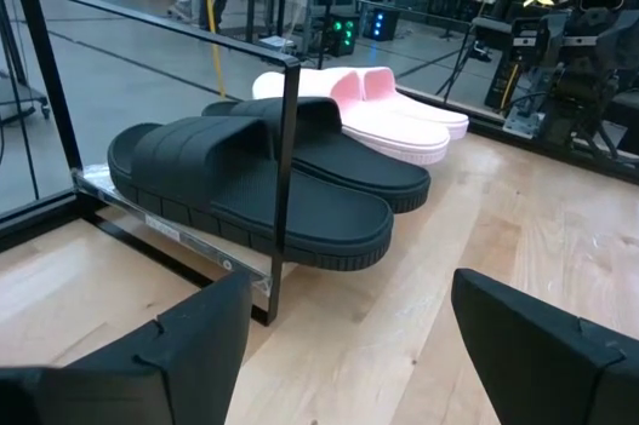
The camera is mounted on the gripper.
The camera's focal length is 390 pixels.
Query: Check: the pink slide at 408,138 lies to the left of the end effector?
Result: No.
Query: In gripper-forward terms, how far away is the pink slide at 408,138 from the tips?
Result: About 32.5 cm.
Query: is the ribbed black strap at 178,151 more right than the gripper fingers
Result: No.
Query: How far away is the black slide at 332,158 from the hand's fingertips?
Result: About 25.1 cm.
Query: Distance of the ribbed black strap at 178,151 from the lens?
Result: About 26.4 cm.
